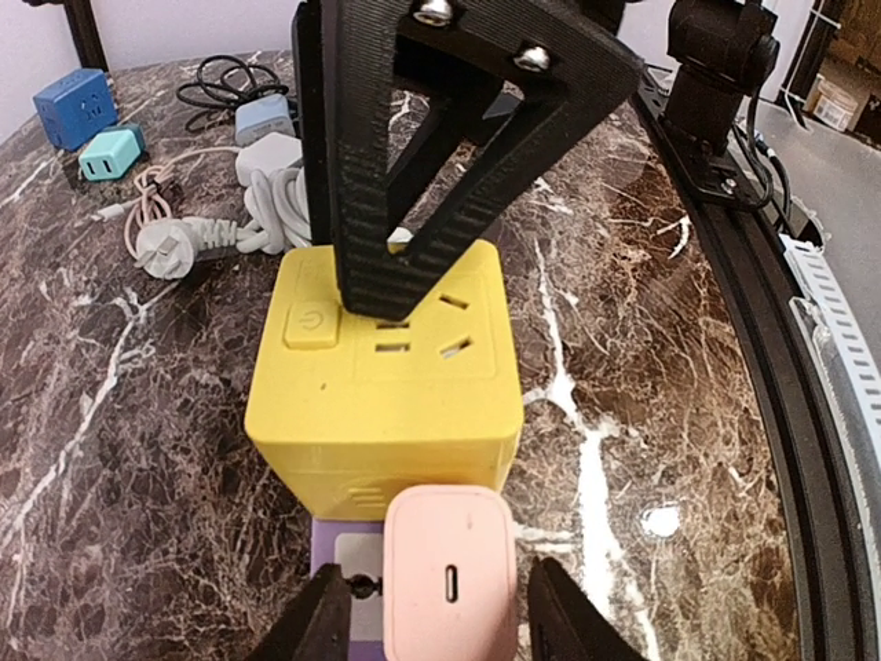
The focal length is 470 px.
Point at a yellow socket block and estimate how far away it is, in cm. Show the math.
Location: (368, 409)
Opposite edges: (252, 386), (518, 377)
Apparent size = √((518 - 252)² + (386 - 377)²) = 266 px
Actual size ≈ 5.7 cm
Distance = focal length · actual size / apparent size = 470 · 5.7 / 266 = 10.1 cm
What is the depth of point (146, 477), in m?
0.170
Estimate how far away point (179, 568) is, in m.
0.149
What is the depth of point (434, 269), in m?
0.100
